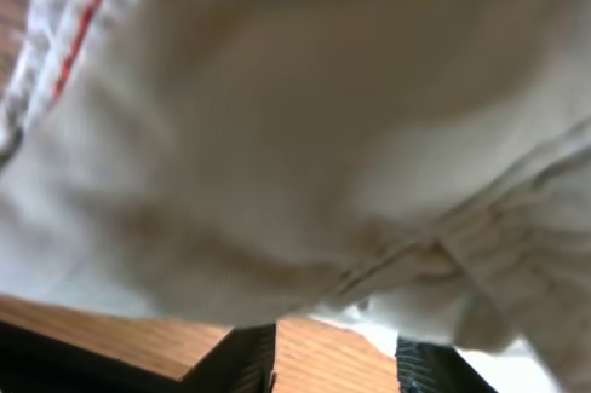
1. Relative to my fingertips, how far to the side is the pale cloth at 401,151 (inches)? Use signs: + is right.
0.5
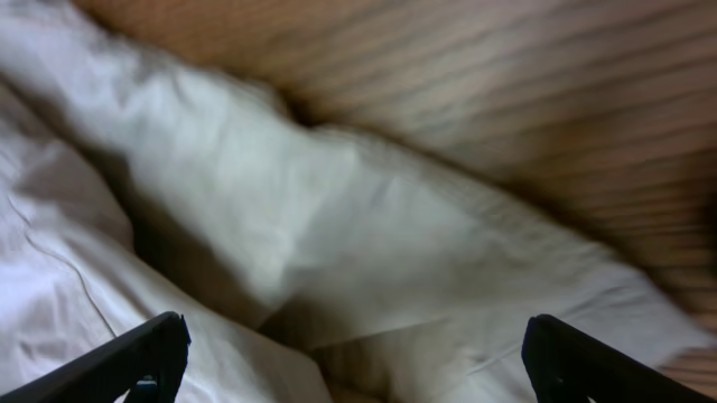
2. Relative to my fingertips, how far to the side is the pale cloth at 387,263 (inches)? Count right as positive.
0.6
